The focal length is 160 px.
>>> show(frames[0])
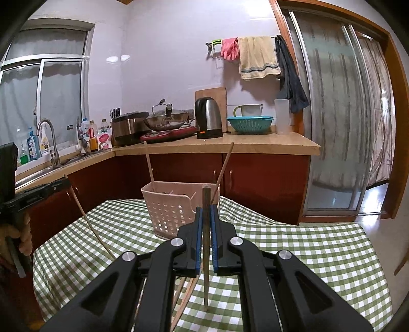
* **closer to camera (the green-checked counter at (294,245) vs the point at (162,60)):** the green-checked counter at (294,245)
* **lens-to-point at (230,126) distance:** 111 cm
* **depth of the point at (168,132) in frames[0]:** 87 cm
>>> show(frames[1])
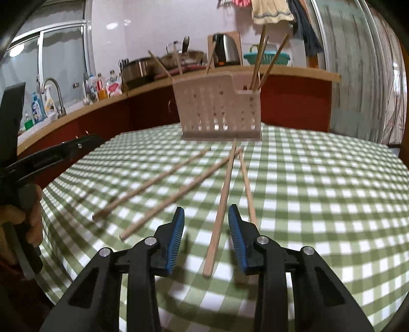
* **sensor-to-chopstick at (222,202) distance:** 18 cm
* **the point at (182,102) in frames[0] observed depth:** 122 cm
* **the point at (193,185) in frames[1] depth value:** 21 cm
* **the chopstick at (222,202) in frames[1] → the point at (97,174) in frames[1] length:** 29 cm
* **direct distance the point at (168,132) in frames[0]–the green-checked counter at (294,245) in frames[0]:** 82 cm
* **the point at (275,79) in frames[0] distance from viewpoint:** 90 cm
